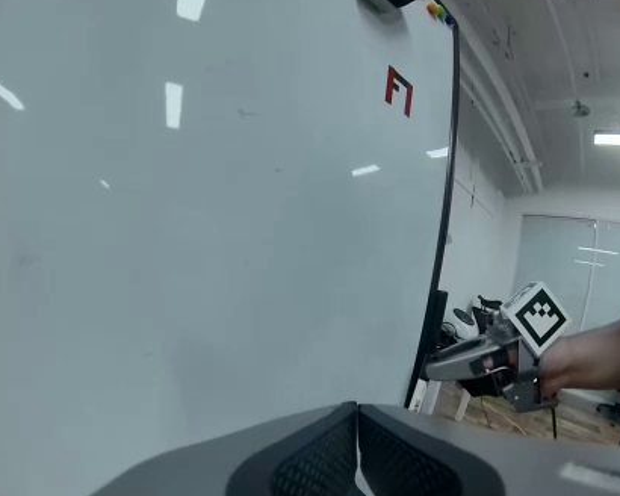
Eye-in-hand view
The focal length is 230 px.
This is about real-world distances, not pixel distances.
dist the spot at 381,377 to the spot at 520,247? Round it.
366 cm
How much distance lies between the spot at 363,300 and the spot at 362,189, point to point? Round it.
12 cm
Relative to the camera, is the spot at 540,200 farther off than the spot at 374,220? Answer yes or no.
yes
Which is farther out, the spot at 381,377 or the spot at 520,247?
the spot at 520,247
Tell me the distance from the camera to the spot at 363,300. Round it.
24 cm
Could you work out the distance between the spot at 412,448 and the spot at 540,200? Round it.
406 cm
